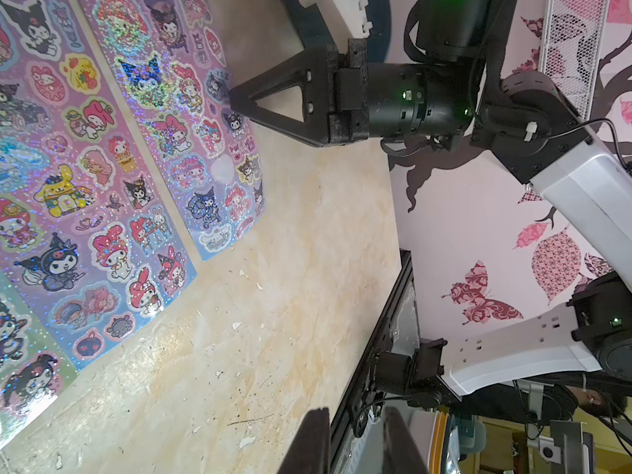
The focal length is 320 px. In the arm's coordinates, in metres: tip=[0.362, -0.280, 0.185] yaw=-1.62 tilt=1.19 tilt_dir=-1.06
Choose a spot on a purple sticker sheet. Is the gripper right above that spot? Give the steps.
Purple sticker sheet: pixel (151, 22)
Going straight down, the gripper lands at: (56, 357)
Gap right in the image: about 0.039 m
Gap up in the image: about 0.190 m
Image right, in the arm's axes = (cos(yaw), sin(yaw)) = (cos(-1.62), sin(-1.62)) = (-0.049, -0.999)
Image up, in the arm's axes = (-sin(yaw), cos(yaw)) = (0.999, -0.049)
Move = gap right * image right + gap up * image up = 0.039 * (-0.049, -0.999) + 0.190 * (0.999, -0.049) = (0.188, -0.048) m
Goal = tip + move = (0.362, -0.280) + (0.188, -0.048) = (0.550, -0.328) m
Length of the move = sqrt(0.188^2 + (-0.048)^2) = 0.194 m
Lined up (within 0.02 m)? 0.194 >= 0.02, so no
